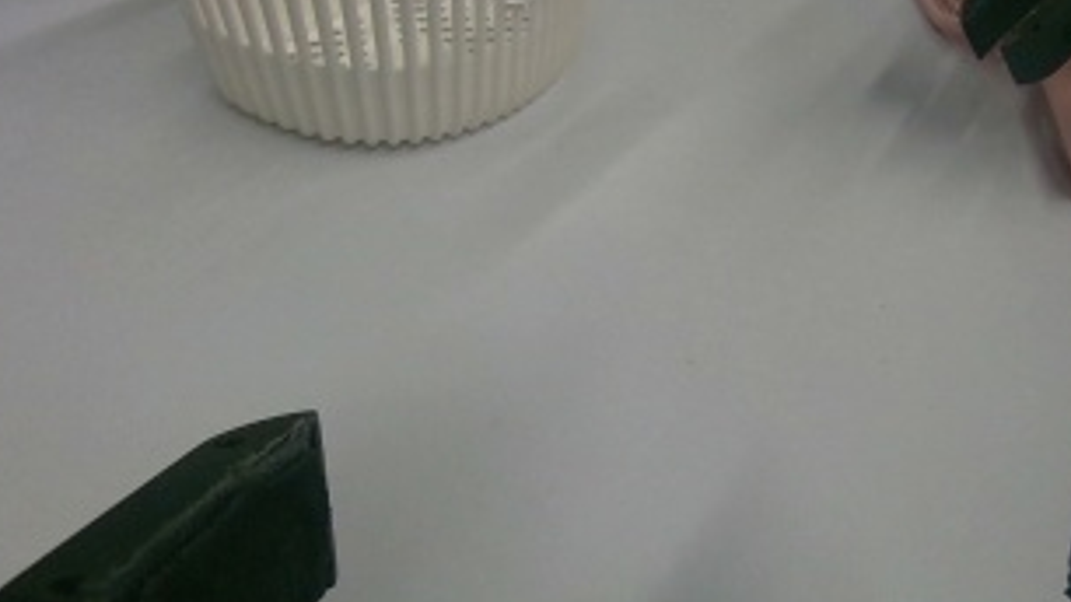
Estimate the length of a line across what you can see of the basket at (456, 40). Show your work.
True size ≈ 12.5 cm
Edges: (204, 56), (572, 56)
Size in the image = 572 - 204 = 368 px
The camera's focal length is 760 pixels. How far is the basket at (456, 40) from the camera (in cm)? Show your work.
Depth = focal length * true size / size in the image = 760 * 12.5 / 368 = 25.8 cm
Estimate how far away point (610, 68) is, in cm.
31.5
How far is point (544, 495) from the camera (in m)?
0.191
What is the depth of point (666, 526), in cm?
19.0
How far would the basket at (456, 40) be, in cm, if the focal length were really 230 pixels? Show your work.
Depth = focal length * true size / size in the image = 230 * 12.5 / 368 = 7.8 cm
